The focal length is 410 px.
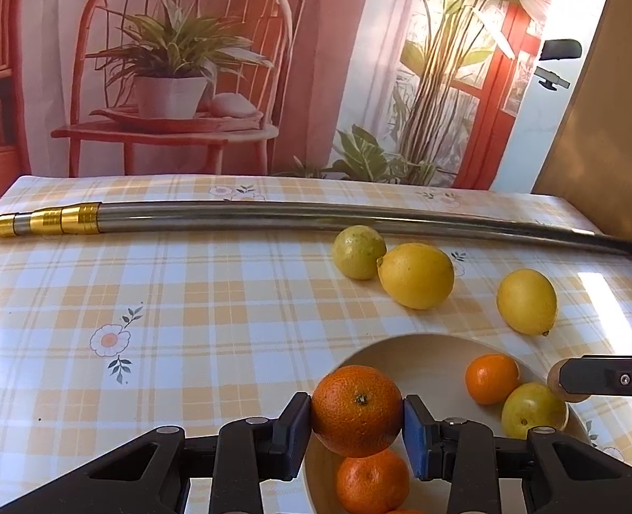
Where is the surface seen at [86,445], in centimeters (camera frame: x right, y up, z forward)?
(-14.0, -10.5, 19.3)

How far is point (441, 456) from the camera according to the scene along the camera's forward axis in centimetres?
9.4

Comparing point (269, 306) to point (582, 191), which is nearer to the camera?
point (269, 306)

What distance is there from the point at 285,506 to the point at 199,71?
70.6 centimetres

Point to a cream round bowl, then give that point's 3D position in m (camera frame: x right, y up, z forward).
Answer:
(416, 358), at (0.070, -0.070, 0.271)

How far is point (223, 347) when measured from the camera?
27.5 centimetres

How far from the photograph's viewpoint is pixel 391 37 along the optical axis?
2.214 ft

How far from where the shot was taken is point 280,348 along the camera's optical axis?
0.282m

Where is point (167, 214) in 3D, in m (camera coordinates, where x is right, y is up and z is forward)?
(-0.141, 0.042, 0.365)

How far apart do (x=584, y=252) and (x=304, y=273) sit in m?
0.418

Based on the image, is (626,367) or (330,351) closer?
(626,367)

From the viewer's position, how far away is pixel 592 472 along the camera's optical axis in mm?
64

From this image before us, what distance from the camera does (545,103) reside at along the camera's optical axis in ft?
3.179

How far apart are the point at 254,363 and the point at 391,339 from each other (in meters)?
0.094

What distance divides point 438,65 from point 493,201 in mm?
327

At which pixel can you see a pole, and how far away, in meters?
[280,217], 0.389 meters

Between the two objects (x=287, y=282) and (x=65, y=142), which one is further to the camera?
(x=65, y=142)

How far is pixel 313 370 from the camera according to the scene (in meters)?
0.270

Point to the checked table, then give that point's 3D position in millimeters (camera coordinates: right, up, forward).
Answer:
(199, 320), at (-88, -45, 291)

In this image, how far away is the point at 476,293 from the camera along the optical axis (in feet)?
1.214
